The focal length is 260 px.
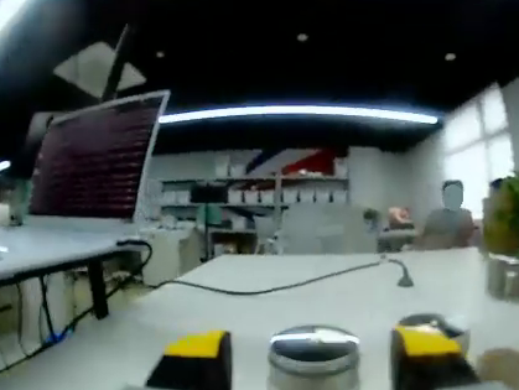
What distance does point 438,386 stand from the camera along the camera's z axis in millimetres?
47

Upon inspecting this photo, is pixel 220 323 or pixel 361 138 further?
pixel 361 138

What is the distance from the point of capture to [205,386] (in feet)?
0.21

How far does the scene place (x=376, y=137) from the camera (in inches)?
207.59

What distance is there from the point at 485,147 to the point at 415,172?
242.4 centimetres

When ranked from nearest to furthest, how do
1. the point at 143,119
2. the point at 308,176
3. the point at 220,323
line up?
the point at 220,323 → the point at 143,119 → the point at 308,176

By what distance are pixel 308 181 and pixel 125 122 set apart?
505.5 cm

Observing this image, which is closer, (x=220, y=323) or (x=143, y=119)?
(x=220, y=323)

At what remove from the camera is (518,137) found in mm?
1750

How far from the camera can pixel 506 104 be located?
1900 mm

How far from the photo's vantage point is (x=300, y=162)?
548.3cm

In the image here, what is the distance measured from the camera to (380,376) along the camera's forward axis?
0.18 meters

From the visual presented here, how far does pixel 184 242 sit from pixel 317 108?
106.96 inches

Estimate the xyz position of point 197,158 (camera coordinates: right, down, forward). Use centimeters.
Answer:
(-143.4, -85.2, 578.0)

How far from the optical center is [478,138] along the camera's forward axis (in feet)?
8.50

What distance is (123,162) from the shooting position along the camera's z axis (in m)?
0.38

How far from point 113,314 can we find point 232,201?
5097 millimetres

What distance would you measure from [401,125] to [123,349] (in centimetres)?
557.9

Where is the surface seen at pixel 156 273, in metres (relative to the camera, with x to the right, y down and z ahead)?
(-1.433, 1.015, 3.197)

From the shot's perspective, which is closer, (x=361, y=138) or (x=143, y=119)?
(x=143, y=119)

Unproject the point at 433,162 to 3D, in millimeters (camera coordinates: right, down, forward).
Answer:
(3202, -708, 4038)

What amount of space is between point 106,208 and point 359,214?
1400mm

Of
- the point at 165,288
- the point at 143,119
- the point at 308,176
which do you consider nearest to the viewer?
the point at 143,119
